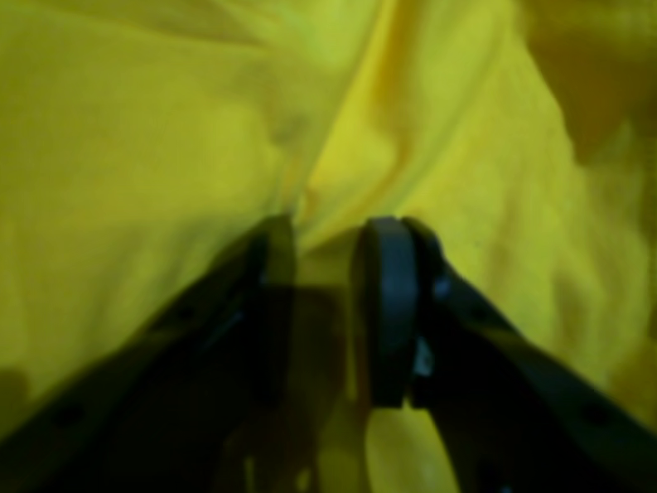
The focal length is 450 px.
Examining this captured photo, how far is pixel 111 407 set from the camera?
0.197 feet

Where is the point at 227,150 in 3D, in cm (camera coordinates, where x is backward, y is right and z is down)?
(-11.6, -2.6, -2.4)

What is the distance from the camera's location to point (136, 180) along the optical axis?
0.366 ft

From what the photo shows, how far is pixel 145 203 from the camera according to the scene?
110mm

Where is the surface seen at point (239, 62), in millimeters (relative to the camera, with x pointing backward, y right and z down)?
(-120, -23, -48)

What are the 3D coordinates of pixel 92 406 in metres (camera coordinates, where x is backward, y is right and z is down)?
(-0.060, -0.032, 0.021)

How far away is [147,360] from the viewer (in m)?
0.070

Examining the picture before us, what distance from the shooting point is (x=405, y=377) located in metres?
0.091

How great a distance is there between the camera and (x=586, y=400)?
59mm

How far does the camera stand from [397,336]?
88 millimetres

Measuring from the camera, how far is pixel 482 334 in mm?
73

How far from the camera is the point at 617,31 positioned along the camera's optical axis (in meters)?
0.146
